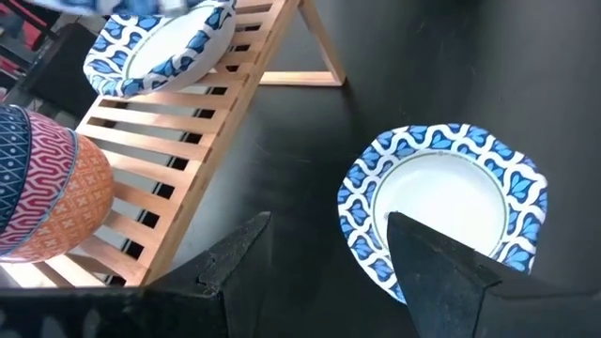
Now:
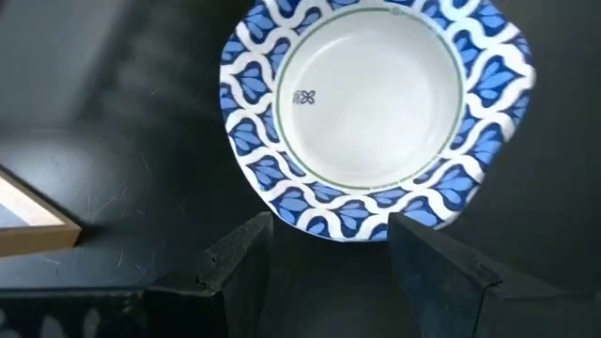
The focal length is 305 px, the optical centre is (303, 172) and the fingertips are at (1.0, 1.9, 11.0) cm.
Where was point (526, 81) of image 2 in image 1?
[540, 183]
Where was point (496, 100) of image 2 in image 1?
[526, 198]
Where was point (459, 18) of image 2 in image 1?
[484, 152]
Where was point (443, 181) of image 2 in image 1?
[509, 257]
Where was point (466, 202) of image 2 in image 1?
[529, 269]
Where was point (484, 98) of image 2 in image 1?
[518, 197]
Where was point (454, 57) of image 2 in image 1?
[490, 175]
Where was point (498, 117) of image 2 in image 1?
[531, 209]
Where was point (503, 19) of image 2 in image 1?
[511, 150]
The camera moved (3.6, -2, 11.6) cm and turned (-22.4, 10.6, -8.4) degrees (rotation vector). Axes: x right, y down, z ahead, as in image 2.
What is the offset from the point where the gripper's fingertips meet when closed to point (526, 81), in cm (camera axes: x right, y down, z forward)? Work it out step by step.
Same point in image 1: (540, 183)
Lens distortion: small
Corrected for the turn = (540, 183) rotated by (22.4, -10.6, 8.4) degrees = (472, 94)
Disparity in x = 472 - 526 = -54 px
Pixels from centre = 472 - 303 = 169 px
Depth = (focal length * move right - pixels from centre * move ahead) / disparity = (305 * 3.6 - 169 * 11.6) / (-54) = (1098 - 1960.4) / (-54) = -862.4 / (-54) = 16.0 cm
Right of the camera ≈ 11.9 cm
Down from the camera ≈ -4.8 cm
Offset = (right, down, depth) - fingertips = (11.9, -4.8, 16.0) - (1.0, 1.9, 11.0) = (10.9, -6.7, 5.0) cm
If I closed now, would that point be between the fingertips? no
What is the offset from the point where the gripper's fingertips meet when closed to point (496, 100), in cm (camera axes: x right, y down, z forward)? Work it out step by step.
Same point in image 1: (526, 198)
Lens distortion: small
Corrected for the turn = (526, 198) rotated by (22.4, -10.6, 8.4) degrees = (456, 106)
Disparity in x = 456 - 496 = -40 px
Pixels from centre = 456 - 303 = 153 px
Depth = (focal length * move right - pixels from centre * move ahead) / disparity = (305 * 3.6 - 153 * 11.6) / (-40) = (1098 - 1774.8) / (-40) = -676.8 / (-40) = 16.9 cm
Right of the camera ≈ 10.9 cm
Down from the camera ≈ -4.0 cm
Offset = (right, down, depth) - fingertips = (10.9, -4.0, 16.9) - (1.0, 1.9, 11.0) = (9.9, -5.9, 5.9) cm
If I closed now, would that point be between the fingertips? no
